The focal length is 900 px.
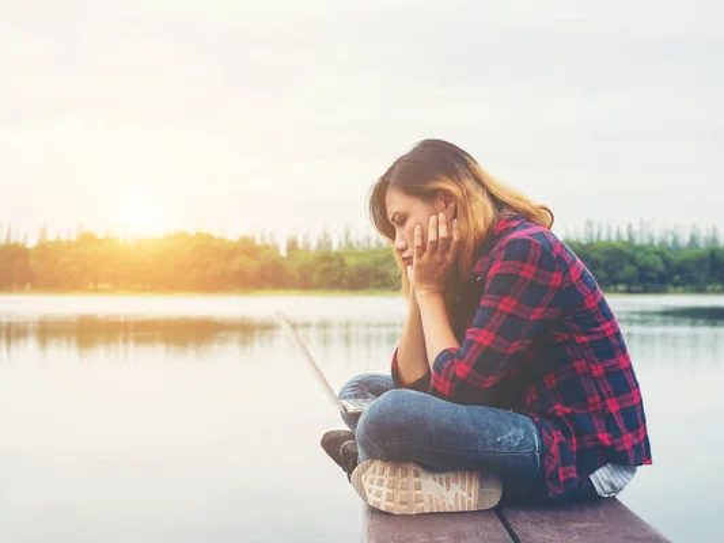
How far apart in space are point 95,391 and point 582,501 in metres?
7.85

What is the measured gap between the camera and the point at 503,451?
2.21 meters

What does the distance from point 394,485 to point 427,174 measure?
82cm

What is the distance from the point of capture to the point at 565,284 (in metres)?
2.18

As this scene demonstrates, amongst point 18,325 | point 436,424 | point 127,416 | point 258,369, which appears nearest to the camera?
point 436,424

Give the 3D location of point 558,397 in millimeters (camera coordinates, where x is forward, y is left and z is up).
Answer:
(2261, -496, -317)

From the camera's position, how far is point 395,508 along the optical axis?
2278mm

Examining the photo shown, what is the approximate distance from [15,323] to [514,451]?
68.3 ft

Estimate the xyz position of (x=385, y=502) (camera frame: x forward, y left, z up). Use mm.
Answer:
(2288, -59, -589)

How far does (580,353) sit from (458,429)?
14.2 inches

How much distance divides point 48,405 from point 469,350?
716 cm

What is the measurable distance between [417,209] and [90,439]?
5241mm

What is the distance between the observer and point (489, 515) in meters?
2.27

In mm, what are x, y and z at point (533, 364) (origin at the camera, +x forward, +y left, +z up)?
(2293, -437, -238)

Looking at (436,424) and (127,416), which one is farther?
(127,416)

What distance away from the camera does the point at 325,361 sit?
1180cm

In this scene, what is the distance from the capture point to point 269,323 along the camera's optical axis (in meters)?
22.3

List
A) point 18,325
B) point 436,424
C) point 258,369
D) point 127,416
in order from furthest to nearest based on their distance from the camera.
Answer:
1. point 18,325
2. point 258,369
3. point 127,416
4. point 436,424

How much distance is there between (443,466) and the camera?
2.26 m

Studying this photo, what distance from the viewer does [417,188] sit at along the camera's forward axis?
2447 millimetres

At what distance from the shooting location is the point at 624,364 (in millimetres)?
2241

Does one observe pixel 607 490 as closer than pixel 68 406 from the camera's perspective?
Yes

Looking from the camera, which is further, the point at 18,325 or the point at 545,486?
the point at 18,325
